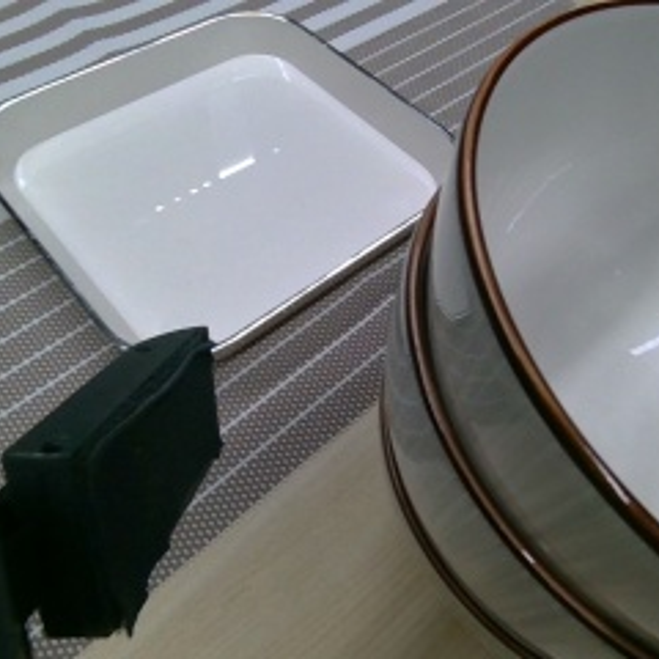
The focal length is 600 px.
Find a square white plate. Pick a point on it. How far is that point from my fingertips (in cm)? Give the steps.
Where the fingertips would meet: pixel (454, 369), depth ~ 11.4 cm
Square white plate: pixel (212, 171), depth ~ 24.8 cm
Forward = object depth - fingertip depth = 24.8 - 11.4 = 13.4 cm
Right of the fingertips ~ -8.9 cm
Down from the fingertips ~ -7.3 cm
Distance = sqrt(forward**2 + right**2 + down**2) = sqrt(13.4**2 + (-8.9)**2 + (-7.3)**2) = 17.7 cm
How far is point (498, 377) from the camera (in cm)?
7.2
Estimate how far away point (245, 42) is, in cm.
28.6
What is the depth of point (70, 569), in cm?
6.7
